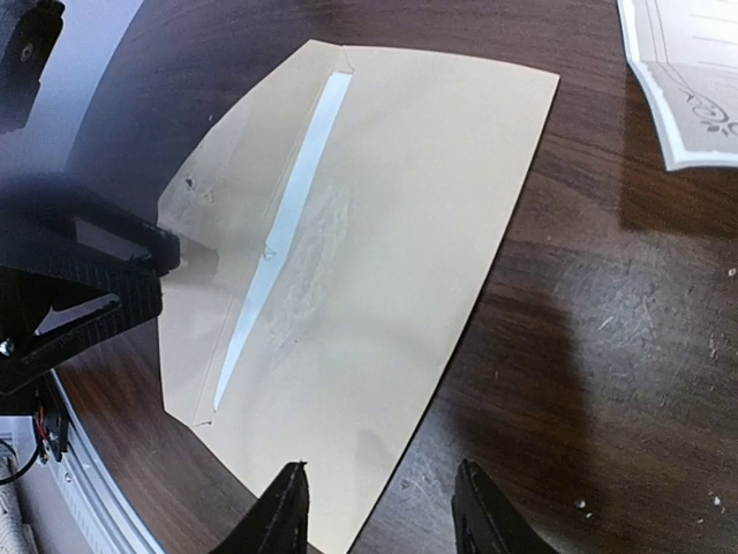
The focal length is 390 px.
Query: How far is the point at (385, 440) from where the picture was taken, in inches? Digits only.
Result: 5.4
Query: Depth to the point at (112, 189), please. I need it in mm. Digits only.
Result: 292
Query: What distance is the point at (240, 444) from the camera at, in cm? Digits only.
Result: 17.1
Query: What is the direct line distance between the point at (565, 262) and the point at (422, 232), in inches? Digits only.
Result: 2.1
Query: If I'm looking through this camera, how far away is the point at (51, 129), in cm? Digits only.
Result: 39.5
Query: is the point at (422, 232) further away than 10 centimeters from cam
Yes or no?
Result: Yes.
